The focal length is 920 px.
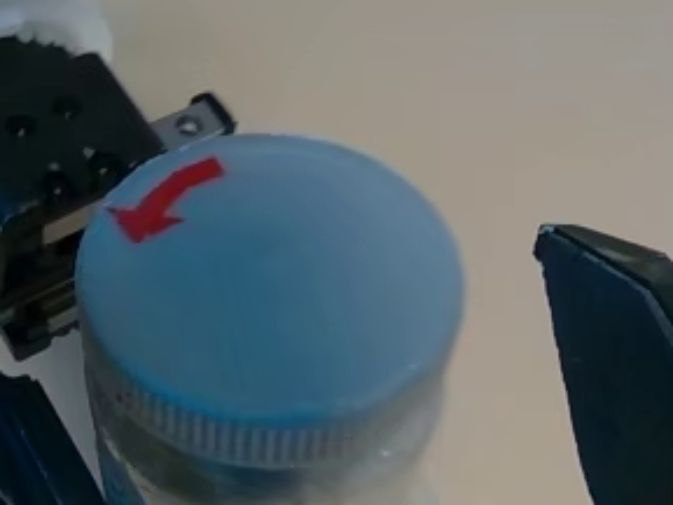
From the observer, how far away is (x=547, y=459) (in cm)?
33.4

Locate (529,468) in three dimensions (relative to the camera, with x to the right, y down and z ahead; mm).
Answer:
(64, 73, 330)

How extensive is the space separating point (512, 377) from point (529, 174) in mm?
114

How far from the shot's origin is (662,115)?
47.5cm

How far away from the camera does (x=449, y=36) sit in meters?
0.50

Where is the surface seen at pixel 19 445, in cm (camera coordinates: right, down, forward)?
(-5.9, 3.6, 16.8)

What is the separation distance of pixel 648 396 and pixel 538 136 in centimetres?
36.0

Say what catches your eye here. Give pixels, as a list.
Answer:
- round grey cap (274, 279)

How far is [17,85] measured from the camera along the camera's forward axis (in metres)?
0.19

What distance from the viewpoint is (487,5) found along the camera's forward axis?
521mm

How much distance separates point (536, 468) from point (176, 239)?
9.36 inches

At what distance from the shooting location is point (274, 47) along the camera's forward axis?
0.47 metres

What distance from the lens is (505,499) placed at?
12.64 inches

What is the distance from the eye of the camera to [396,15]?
1.655 feet
